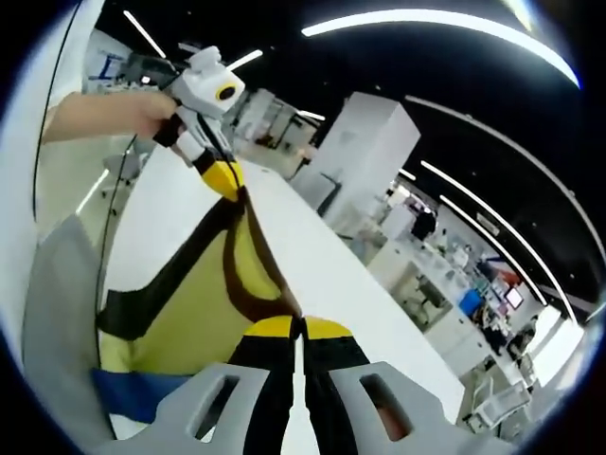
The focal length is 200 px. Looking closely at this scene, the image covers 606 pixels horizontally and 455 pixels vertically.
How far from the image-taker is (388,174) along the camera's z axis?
10.323 feet

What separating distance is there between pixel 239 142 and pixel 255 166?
468.4 centimetres

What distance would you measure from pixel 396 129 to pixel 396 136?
0.116 metres

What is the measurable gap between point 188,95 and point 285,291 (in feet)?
0.754

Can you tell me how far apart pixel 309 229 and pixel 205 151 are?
3.300ft

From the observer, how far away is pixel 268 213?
107.3 centimetres

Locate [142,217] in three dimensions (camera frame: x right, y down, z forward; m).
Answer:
(-0.521, -0.034, 0.518)

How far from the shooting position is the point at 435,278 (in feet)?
6.072

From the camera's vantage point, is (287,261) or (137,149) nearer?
(287,261)

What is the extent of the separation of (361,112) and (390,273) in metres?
2.596

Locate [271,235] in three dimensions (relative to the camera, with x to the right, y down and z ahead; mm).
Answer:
(-125, 35, 888)

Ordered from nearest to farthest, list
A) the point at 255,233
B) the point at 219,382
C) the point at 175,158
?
the point at 219,382
the point at 255,233
the point at 175,158

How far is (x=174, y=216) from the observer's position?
2.060 ft

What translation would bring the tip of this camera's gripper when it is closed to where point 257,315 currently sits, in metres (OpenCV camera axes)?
(-0.044, 0.013, 0.016)

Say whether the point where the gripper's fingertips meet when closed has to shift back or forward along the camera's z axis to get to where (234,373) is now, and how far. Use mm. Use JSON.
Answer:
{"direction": "back", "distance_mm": 75}

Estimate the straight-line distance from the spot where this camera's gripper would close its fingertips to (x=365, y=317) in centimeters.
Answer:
71.1

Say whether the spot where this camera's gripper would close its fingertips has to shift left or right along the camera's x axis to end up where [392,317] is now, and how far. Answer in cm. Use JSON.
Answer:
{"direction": "right", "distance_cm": 42.6}

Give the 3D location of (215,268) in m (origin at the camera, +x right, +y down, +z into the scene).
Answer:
(-0.085, 0.041, 0.188)

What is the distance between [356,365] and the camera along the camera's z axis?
60mm

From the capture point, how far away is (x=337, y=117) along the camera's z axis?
325.7cm

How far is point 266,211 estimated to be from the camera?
1080 mm

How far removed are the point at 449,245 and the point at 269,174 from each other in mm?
6462

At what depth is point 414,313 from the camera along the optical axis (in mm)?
2558

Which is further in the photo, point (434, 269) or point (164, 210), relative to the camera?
point (434, 269)

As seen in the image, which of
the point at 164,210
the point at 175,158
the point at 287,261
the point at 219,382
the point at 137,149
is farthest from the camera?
the point at 137,149

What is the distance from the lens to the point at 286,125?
19.774 feet

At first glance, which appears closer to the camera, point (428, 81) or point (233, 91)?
point (233, 91)
